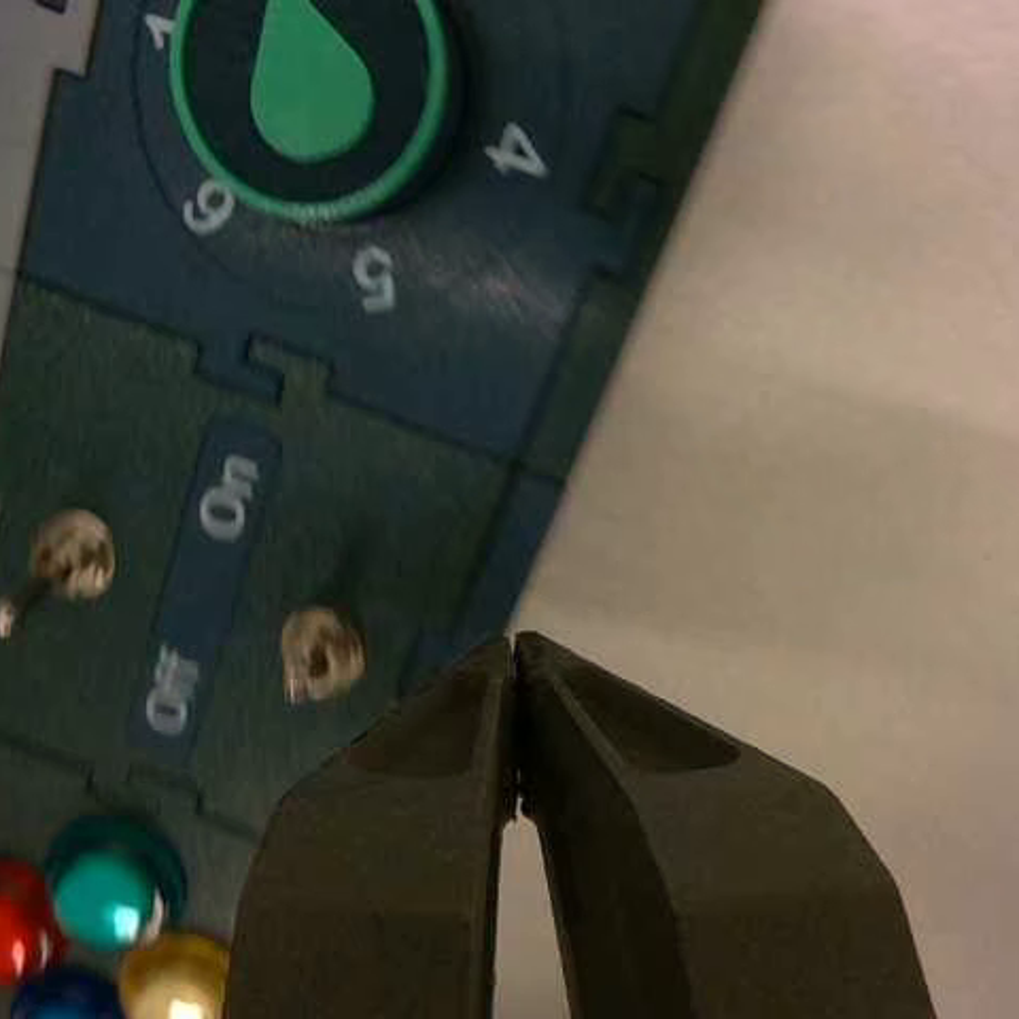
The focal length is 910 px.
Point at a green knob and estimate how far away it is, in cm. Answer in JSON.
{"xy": [308, 79], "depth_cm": 13.1}
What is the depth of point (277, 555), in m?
0.176
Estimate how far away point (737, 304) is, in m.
0.153
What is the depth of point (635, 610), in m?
0.171
